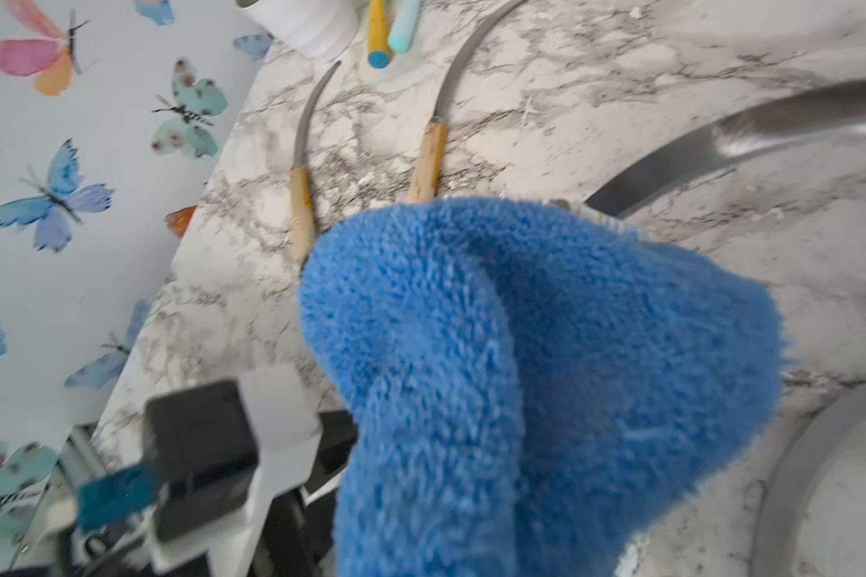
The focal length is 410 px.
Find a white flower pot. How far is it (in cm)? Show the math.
Pixel: (305, 13)
Edge pixels: (262, 26), (354, 2)
Span in pixels = √((354 - 262)² + (26 - 2)²) = 95 px
Actual span ≈ 12.0 cm
Distance from the camera = focal length · actual span / span in pixels = 410 · 12.0 / 95 = 51.8 cm
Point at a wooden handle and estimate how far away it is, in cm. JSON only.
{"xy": [426, 170], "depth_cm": 37.8}
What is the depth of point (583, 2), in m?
0.376
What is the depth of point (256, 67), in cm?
73.1
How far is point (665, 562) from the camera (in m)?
0.216
